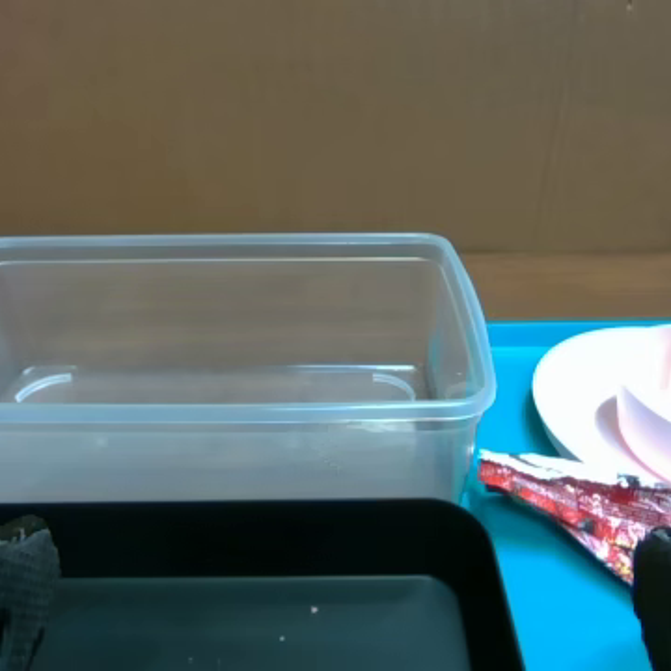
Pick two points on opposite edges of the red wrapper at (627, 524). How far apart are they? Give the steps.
True size ≈ 4.5 cm
Edge pixels: (617, 574), (638, 477)
Size in pixels = √((638 - 617)² + (574 - 477)²) = 99 px
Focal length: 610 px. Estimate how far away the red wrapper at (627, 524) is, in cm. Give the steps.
Depth = focal length × true size / size in pixels = 610 × 4.5 / 99 = 27.7 cm
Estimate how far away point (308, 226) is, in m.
0.608
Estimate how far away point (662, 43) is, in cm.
50.9
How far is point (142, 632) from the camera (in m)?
0.259
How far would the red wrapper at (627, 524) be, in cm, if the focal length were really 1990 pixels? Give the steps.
Depth = focal length × true size / size in pixels = 1990 × 4.5 / 99 = 90.5 cm
